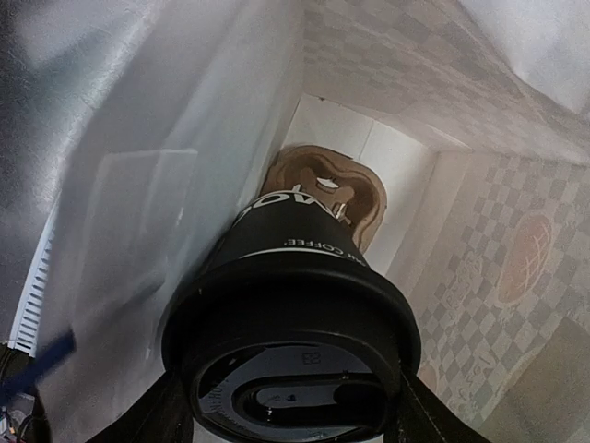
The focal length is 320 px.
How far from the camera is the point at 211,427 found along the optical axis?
0.07 metres

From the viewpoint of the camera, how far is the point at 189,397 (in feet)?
0.25

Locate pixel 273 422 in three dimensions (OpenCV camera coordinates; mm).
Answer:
(-4, 58, 79)

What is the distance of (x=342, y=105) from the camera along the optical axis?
288 millimetres

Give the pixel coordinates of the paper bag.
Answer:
[138, 185]

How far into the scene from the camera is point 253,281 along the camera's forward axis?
0.263 feet

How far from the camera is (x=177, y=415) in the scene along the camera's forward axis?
0.07 m

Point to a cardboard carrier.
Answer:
(364,198)

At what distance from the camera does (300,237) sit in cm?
10.0

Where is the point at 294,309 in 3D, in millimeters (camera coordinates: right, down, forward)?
(2, 21, 74)

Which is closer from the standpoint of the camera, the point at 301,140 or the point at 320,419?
the point at 320,419

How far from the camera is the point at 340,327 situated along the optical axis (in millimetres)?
72

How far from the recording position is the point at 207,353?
0.07 metres

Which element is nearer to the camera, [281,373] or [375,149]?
[281,373]

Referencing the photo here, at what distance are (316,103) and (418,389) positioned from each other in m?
0.26

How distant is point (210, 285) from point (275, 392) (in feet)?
0.11

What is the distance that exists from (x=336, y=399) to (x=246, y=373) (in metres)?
0.03

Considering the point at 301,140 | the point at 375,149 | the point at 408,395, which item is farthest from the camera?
the point at 375,149

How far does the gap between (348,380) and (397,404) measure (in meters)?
0.02
